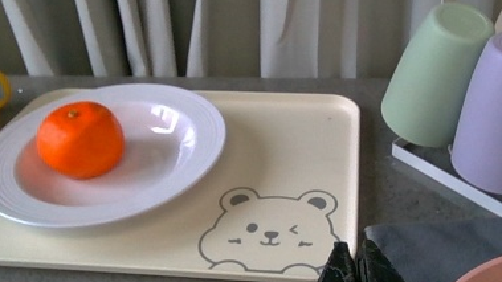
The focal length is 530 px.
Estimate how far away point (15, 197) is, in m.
0.430
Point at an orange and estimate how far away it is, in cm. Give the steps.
Location: (81, 135)
Opposite edges: (39, 154), (120, 127)
Span in the image = sqrt((120 - 39)^2 + (154 - 127)^2) = 85 px
Actual span ≈ 7.4 cm
Depth = focal length * actual span / span in the image = 530 * 7.4 / 85 = 46.1 cm
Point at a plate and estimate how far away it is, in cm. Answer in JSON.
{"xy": [175, 131], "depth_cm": 53.8}
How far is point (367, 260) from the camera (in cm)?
9.1
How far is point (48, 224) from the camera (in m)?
0.401
